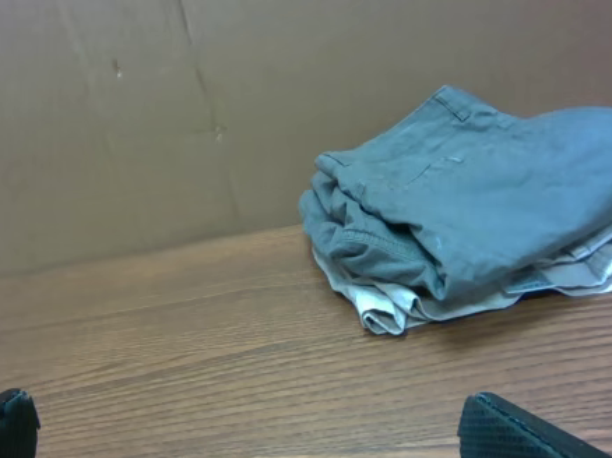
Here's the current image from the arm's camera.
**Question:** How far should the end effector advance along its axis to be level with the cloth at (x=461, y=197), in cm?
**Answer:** 30.4

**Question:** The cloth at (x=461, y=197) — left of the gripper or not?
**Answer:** nope

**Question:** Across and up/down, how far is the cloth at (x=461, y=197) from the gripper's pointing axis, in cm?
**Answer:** right 18.3; down 5.0

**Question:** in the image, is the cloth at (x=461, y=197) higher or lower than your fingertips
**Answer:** higher

